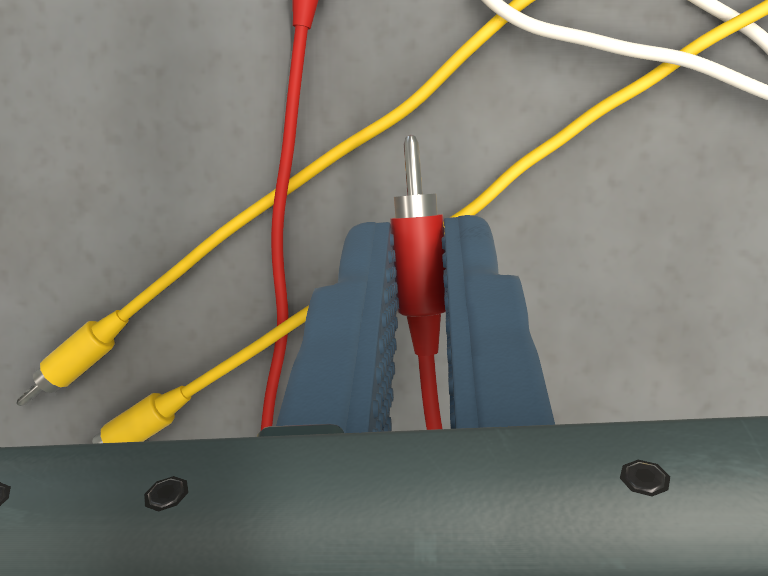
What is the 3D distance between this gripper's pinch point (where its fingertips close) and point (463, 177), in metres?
0.066

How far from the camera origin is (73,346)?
0.752ft

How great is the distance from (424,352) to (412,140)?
1.96 inches

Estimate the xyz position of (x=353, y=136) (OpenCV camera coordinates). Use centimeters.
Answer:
(-1.0, -4.9, 21.8)

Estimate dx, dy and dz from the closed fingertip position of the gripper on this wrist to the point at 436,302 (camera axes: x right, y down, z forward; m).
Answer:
(0.003, 0.011, -0.007)

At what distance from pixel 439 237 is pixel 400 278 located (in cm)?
1.3

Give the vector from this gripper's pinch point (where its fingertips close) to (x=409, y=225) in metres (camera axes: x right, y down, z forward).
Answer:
(-0.003, -0.006, -0.010)

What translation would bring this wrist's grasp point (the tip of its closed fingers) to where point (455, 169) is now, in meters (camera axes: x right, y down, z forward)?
(0.015, -0.031, 0.057)

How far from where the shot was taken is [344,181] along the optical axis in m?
0.224

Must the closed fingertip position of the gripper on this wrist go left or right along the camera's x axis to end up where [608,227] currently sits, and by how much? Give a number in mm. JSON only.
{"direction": "right", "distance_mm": 64}

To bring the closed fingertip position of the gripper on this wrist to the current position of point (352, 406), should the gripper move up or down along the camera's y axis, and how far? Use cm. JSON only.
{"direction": "down", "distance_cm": 2.6}

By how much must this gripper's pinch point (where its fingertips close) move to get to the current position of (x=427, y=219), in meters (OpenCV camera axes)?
(0.001, -0.008, -0.010)

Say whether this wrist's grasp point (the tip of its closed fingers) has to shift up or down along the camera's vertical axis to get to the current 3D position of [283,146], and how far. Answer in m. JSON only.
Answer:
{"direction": "up", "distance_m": 0.038}

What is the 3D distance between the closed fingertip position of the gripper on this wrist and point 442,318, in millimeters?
69

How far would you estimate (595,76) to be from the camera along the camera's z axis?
8.36 inches

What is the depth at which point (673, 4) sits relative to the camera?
0.679ft

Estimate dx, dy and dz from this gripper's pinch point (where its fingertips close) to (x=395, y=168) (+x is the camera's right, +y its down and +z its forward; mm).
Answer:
(-5, -32, 59)

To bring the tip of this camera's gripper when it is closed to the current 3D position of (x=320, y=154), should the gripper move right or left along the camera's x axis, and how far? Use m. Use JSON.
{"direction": "left", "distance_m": 0.030}

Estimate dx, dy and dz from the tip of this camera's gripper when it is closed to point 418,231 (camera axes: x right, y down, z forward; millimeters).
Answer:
(-1, -5, -10)
